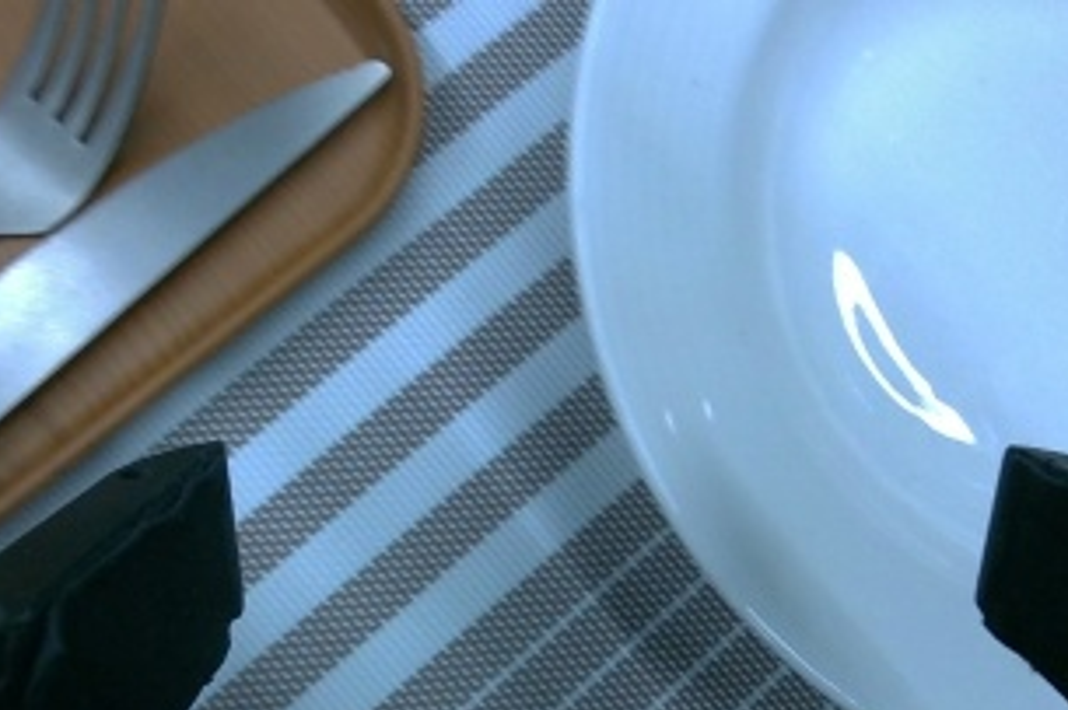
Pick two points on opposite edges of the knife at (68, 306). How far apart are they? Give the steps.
Physical size: about 2.0 cm
Edges: (24, 257), (94, 335)
Size in the image = sqrt((94 - 24)^2 + (335 - 257)^2) = 105 px
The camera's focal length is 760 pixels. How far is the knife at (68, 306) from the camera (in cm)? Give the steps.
Depth = focal length * physical size / size in the image = 760 * 2.0 / 105 = 14.5 cm
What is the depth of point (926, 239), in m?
0.16
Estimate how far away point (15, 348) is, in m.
0.14
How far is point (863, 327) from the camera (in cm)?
15.5
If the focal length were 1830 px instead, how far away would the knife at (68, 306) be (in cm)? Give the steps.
Depth = focal length * physical size / size in the image = 1830 * 2.0 / 105 = 34.9 cm
